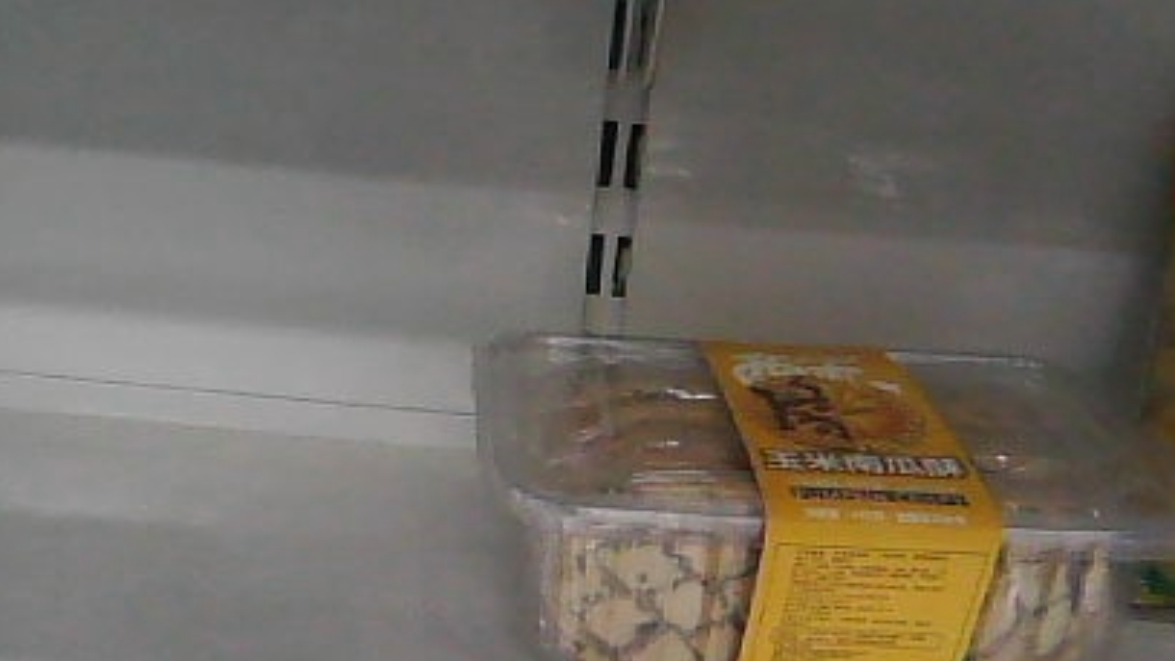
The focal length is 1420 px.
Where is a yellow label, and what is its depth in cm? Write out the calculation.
Pixel: (881, 521)
Edges: (765, 536), (1001, 523)
Size in the image = sqrt((1001 - 765)**2 + (536 - 523)**2) = 236 px
Physical size ~ 7.0 cm
Distance = focal length * physical size / size in the image = 1420 * 7.0 / 236 = 42.1 cm
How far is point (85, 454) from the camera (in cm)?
62.0
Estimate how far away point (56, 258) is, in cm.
62.9
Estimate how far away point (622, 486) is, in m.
0.435
